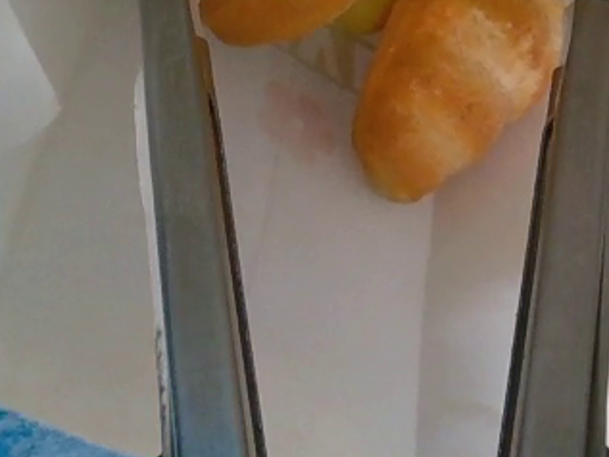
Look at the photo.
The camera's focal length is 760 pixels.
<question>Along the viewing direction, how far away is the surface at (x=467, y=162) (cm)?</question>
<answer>22.7</answer>
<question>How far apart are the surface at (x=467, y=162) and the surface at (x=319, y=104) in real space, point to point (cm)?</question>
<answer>4.9</answer>
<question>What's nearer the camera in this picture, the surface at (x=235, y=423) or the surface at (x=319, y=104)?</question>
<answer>surface at (x=235, y=423)</answer>
